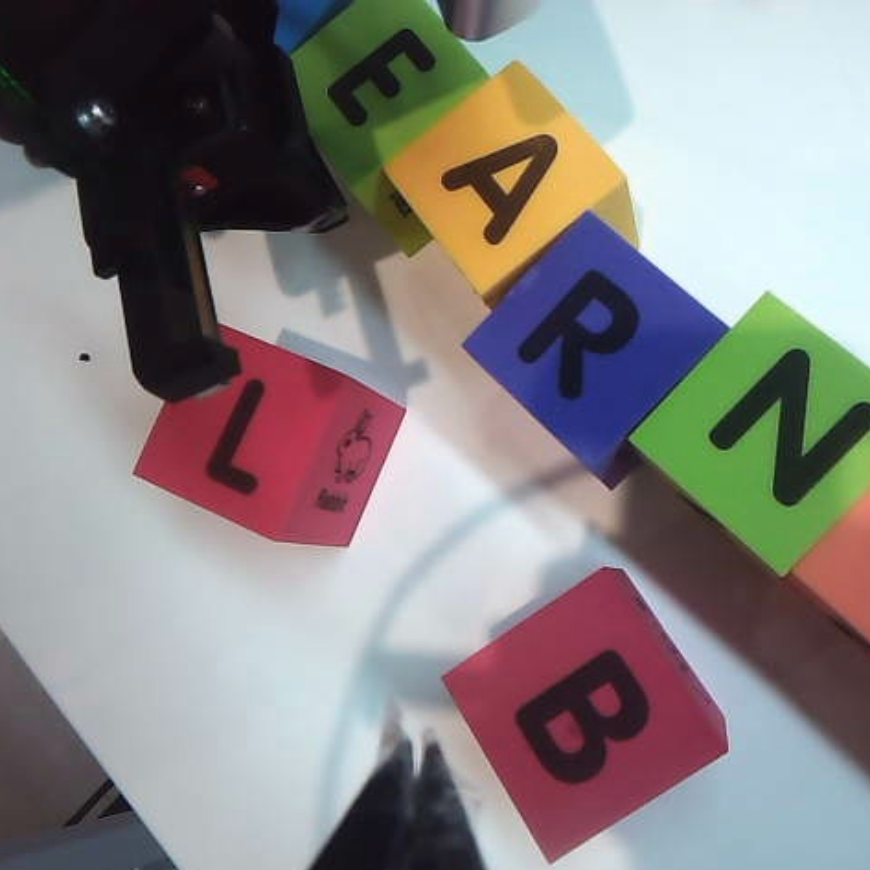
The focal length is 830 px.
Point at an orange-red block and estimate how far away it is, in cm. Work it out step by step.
Pixel: (280, 451)
Endpoints: (234, 522), (308, 359)
Size in the image = sqrt((308 - 234)**2 + (522 - 359)**2) = 179 px
Actual size ~ 5.0 cm
Distance = focal length * actual size / size in the image = 830 * 5.0 / 179 = 23.2 cm
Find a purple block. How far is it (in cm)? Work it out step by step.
Pixel: (595, 335)
Endpoints: (537, 416), (661, 273)
Size in the image = sqrt((661 - 537)**2 + (416 - 273)**2) = 189 px
Actual size ~ 4.9 cm
Distance = focal length * actual size / size in the image = 830 * 4.9 / 189 = 21.5 cm
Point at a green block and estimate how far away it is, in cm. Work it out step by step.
Pixel: (712, 433)
Endpoints: (707, 506), (851, 354)
Size in the image = sqrt((851 - 707)**2 + (506 - 354)**2) = 209 px
Actual size ~ 5.0 cm
Distance = focal length * actual size / size in the image = 830 * 5.0 / 209 = 19.9 cm
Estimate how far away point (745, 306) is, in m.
0.26
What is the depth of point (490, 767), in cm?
25.6
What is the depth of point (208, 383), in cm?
15.8
